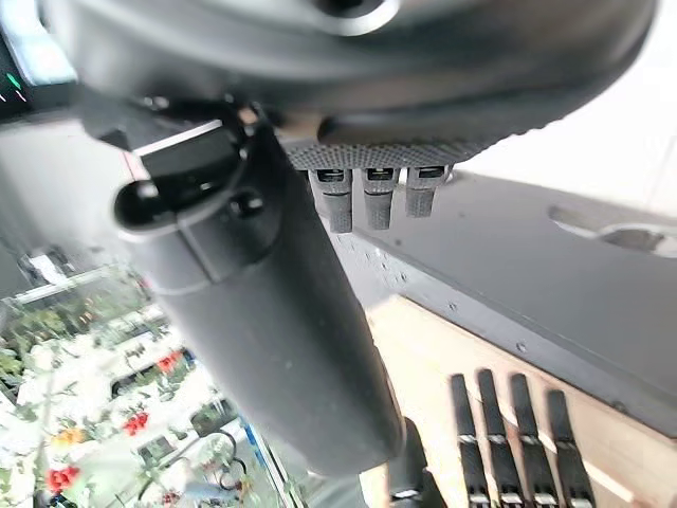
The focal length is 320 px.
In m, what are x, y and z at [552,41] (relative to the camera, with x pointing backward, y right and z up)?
(-0.043, 0.030, 0.031)

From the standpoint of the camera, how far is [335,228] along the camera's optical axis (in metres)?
0.187

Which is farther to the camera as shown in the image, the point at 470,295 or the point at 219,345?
the point at 470,295

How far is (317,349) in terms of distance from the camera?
2.69 inches

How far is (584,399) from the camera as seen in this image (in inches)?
11.63

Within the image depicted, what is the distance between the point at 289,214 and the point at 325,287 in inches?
0.71

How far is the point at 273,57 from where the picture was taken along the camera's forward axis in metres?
0.043

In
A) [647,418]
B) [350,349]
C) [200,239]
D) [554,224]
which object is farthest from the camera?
[554,224]

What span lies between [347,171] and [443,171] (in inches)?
1.55

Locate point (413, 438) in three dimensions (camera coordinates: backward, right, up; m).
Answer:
(-0.212, 0.050, -0.117)

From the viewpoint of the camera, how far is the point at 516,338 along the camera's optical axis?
35.7 centimetres

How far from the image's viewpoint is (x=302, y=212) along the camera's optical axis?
0.207 feet

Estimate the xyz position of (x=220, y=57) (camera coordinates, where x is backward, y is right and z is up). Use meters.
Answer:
(-0.043, -0.016, 0.028)

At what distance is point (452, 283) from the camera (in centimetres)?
44.2

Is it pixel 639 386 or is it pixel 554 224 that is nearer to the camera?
pixel 639 386

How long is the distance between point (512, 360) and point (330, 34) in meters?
0.397

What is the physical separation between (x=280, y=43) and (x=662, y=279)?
1.733 feet

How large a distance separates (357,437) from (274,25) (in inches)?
3.41

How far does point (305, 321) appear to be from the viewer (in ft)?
0.214

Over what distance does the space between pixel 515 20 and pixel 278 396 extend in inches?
2.98

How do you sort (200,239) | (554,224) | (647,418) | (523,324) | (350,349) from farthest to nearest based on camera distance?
(554,224)
(523,324)
(647,418)
(350,349)
(200,239)

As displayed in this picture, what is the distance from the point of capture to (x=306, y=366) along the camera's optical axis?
6.8cm
